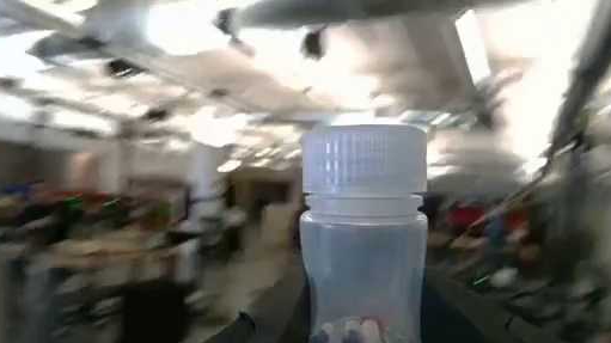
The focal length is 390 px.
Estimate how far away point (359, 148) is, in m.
0.092
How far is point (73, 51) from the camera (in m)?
3.359
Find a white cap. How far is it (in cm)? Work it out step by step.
Position in the image: (364, 160)
Endpoints: (303, 160), (425, 160)
Size in pixels = 425 - 303 = 122 px
Actual size: about 3.0 cm
Distance = focal length * actual size / size in pixels = 390 * 3.0 / 122 = 9.6 cm
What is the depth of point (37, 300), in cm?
298.9
